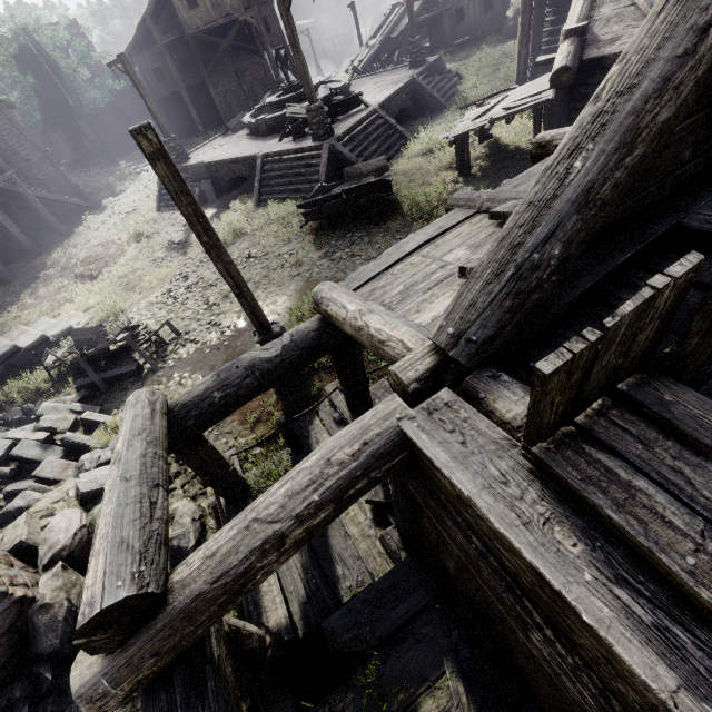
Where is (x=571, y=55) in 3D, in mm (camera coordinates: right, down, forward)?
(5093, -7119, 8422)

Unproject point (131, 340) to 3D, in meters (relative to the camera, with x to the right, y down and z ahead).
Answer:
(-5.86, -0.39, 9.30)

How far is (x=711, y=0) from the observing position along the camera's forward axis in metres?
1.64

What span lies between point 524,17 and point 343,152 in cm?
751

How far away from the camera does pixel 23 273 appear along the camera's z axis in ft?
64.1

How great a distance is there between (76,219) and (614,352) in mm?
32124

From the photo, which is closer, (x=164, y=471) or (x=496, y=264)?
(x=496, y=264)

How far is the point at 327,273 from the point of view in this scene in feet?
33.6

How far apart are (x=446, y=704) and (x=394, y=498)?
1972 millimetres

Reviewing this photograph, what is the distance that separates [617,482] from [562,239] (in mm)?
1237

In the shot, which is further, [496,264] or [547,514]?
[496,264]

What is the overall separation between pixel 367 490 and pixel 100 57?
46.3 m

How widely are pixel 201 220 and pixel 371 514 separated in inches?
195

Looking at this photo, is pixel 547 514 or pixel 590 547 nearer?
pixel 590 547

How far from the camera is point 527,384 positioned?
7.16 feet

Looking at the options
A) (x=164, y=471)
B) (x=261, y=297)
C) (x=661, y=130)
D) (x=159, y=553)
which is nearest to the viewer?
(x=661, y=130)

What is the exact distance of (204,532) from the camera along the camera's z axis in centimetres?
575

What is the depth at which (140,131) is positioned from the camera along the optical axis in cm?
447

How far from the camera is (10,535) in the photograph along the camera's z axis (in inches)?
212

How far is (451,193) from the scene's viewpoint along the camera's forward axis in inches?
453

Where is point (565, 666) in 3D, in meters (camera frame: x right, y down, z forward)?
(0.92, 1.36, 1.56)

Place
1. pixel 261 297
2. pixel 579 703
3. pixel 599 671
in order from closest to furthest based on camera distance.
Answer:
pixel 599 671 < pixel 579 703 < pixel 261 297

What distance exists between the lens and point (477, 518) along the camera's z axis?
173cm
